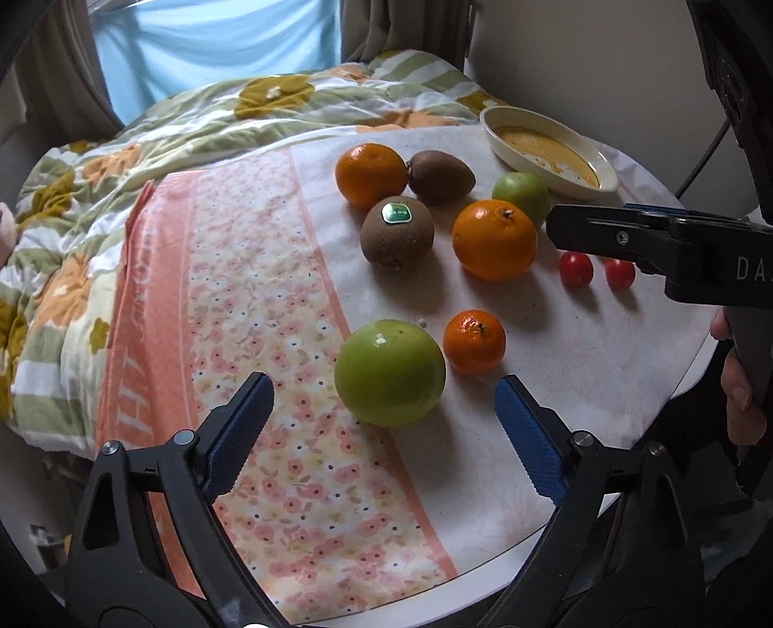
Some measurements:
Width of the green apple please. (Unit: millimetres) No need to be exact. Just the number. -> 52
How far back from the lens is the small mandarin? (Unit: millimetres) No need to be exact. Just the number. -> 149
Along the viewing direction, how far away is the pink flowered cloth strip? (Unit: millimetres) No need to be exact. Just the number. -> 172
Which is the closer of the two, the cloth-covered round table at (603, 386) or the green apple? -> green apple
